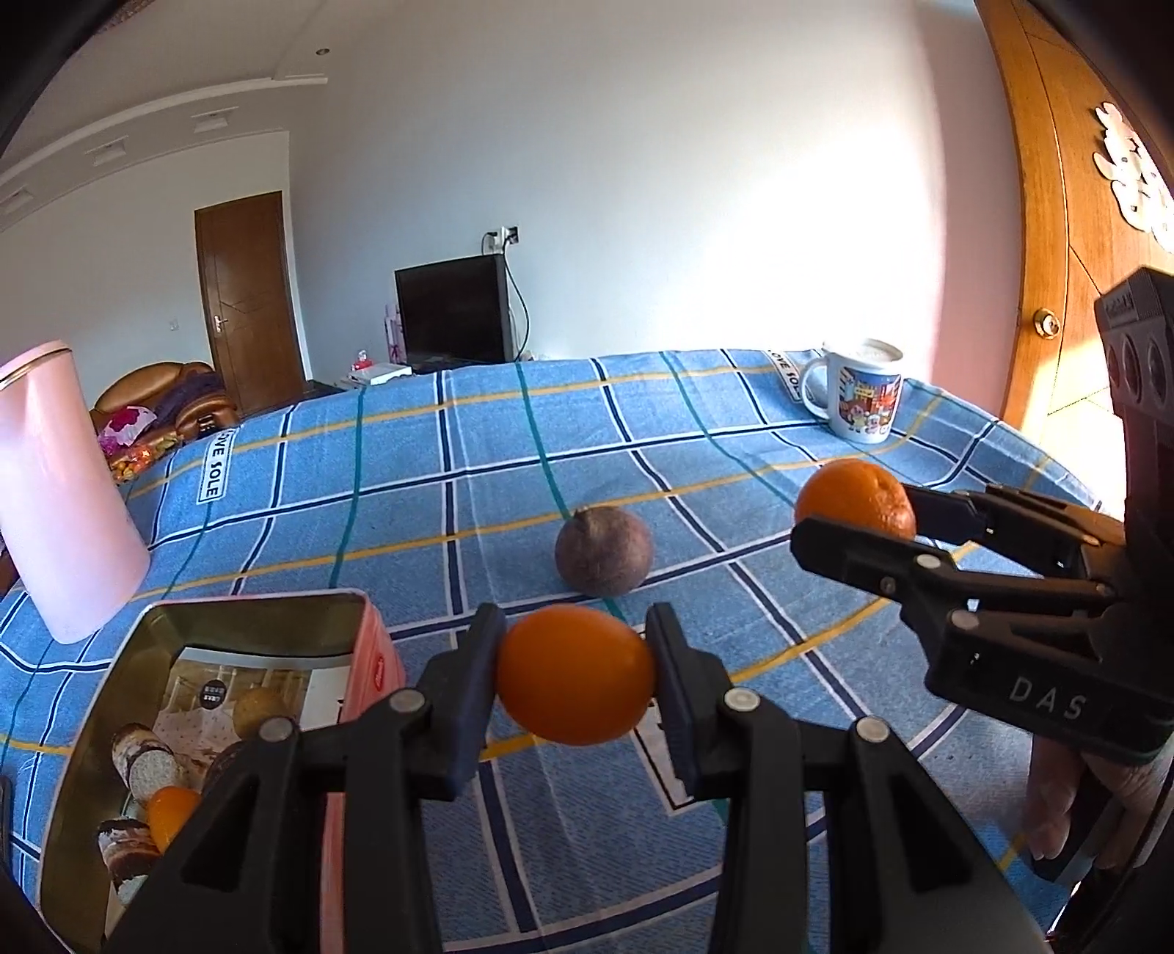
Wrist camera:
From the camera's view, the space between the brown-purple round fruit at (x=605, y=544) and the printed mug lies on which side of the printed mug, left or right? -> Left
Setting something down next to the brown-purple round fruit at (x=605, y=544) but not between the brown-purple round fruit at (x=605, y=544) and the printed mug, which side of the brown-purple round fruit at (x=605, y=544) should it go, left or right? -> Left
